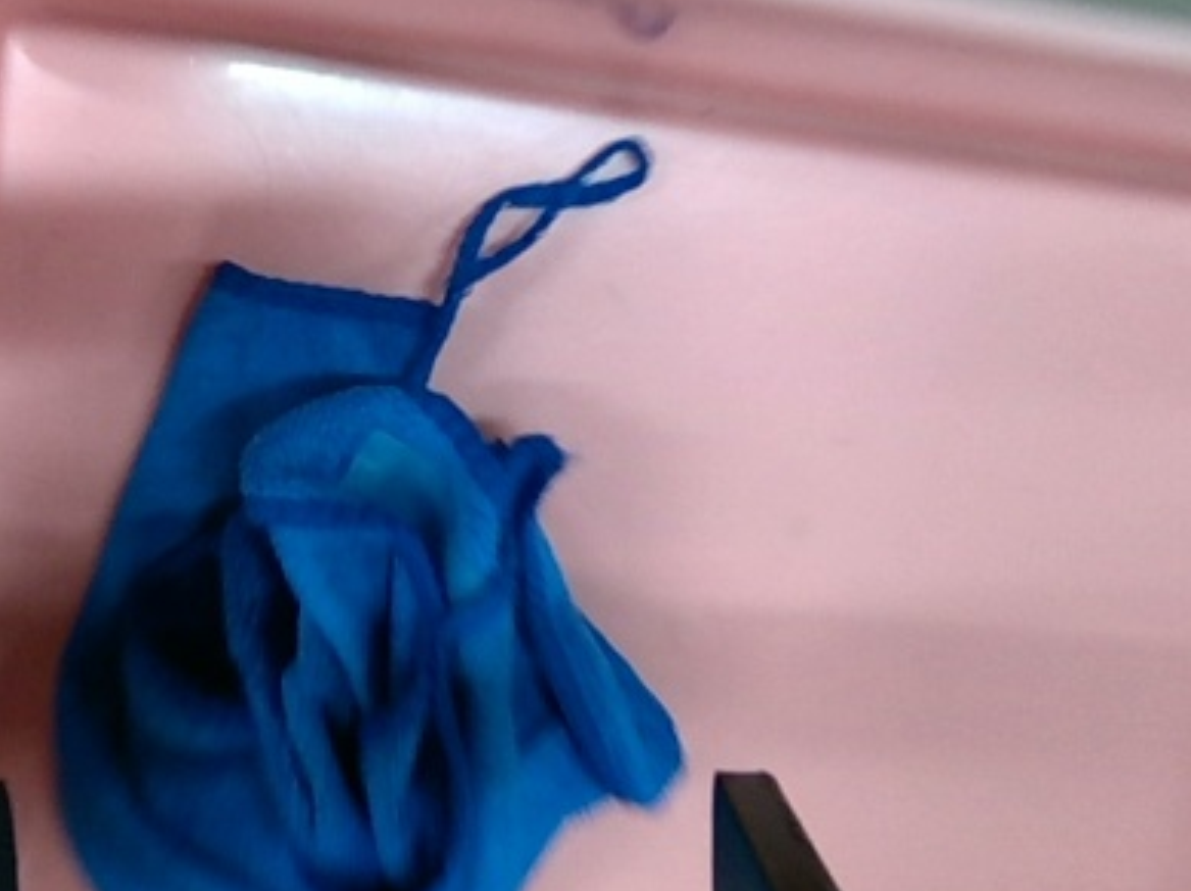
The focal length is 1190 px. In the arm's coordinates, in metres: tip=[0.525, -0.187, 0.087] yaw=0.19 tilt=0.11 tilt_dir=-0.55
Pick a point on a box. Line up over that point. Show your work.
Box: at (969, 390)
Going straight down, the gripper lands at: (357, 678)
Gap right in the picture ≈ 0.130 m
Gap up in the picture ≈ 0.037 m
Picture right, in the arm's axes = (cos(yaw), sin(yaw)) = (cos(0.19), sin(0.19)) = (0.982, 0.189)
Picture up, in the arm's axes = (-sin(yaw), cos(yaw)) = (-0.189, 0.982)
Move = gap right * picture right + gap up * picture up = 0.130 * (0.982, 0.189) + 0.037 * (-0.189, 0.982) = (0.121, 0.061) m
Goal = tip + move = (0.525, -0.187) + (0.121, 0.061) = (0.646, -0.126) m
Distance to move = sqrt(0.121^2 + 0.061^2) = 0.136 m
Lined up already (within 0.02 m)? 0.136 >= 0.02, so no
